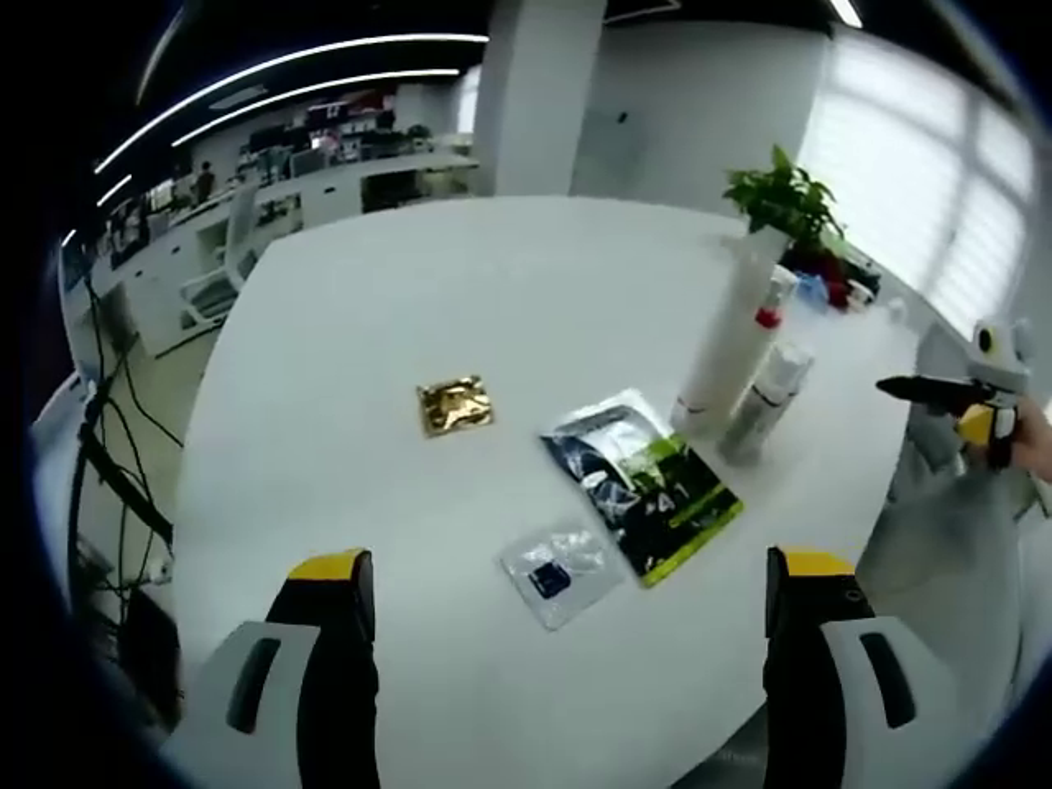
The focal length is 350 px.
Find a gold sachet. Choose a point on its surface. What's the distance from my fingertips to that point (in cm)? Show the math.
Where the fingertips would meet: pixel (552, 540), depth ≈ 12.4 cm
Gold sachet: pixel (456, 403), depth ≈ 30.8 cm
Ahead = object depth − fingertip depth = 30.8 − 12.4 = 18.4 cm
Right of the fingertips ≈ -9.1 cm
Down from the fingertips ≈ -5.2 cm
Straight-line distance = √(ahead² + right² + down²) = √(18.4² + (-9.1)² + (-5.2)²) = 21.2 cm
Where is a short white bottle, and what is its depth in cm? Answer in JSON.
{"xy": [766, 395], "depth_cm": 24.0}
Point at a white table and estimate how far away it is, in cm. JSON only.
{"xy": [493, 313], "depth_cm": 42.6}
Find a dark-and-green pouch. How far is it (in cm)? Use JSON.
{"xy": [641, 484], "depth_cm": 26.8}
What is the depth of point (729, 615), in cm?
19.5
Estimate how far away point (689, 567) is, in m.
0.22
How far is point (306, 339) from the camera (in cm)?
34.9
